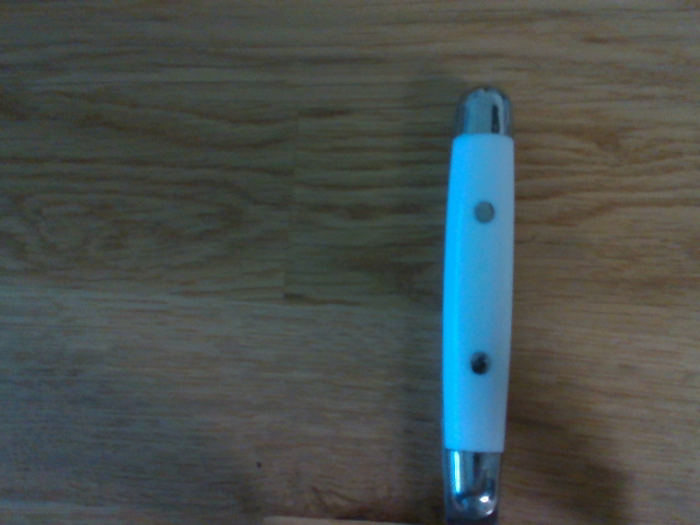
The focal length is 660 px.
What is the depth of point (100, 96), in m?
0.164
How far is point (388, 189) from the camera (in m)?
0.161
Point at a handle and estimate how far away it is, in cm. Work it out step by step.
Position in the image: (479, 306)
Edges: (442, 305), (511, 307)
Size in pixels = sqrt((511 - 442)^2 + (307 - 305)^2) = 69 px
Actual size ≈ 1.5 cm
Distance from the camera = focal length * actual size / size in pixels = 660 * 1.5 / 69 = 14.3 cm
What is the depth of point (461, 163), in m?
0.149
